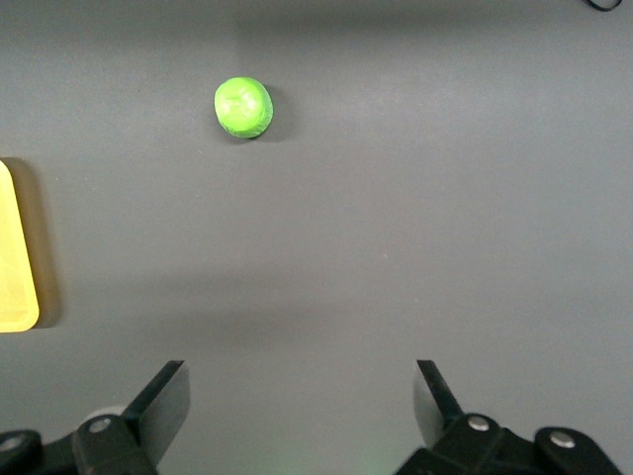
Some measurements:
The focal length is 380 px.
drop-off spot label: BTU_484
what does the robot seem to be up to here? probably getting ready to pick something up
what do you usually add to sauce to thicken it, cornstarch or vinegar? cornstarch
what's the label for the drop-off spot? BTU_484
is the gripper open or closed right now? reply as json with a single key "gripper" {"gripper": "open"}
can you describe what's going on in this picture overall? the view looks down at a plain grey surface with two black gripper fingers poking in from the bottom edge. there's a shiny round green object near the top and part of a flat yellow item with rounded corners at the left edge. a bit of something thin and dark also shows in the top right corner.
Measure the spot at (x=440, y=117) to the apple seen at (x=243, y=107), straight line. About 11 inches
